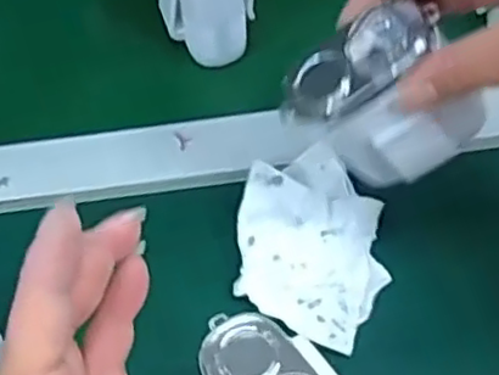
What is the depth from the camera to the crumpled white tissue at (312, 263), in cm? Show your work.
Edge pixels: (321, 144), (321, 347)
True size across the line of sight ≈ 11.0 cm
Size in pixels = 347 − 144 = 203 px
Focal length ≈ 780 px
Distance from the camera = focal length × true size ÷ size in pixels = 780 × 11.0 ÷ 203 = 42.3 cm
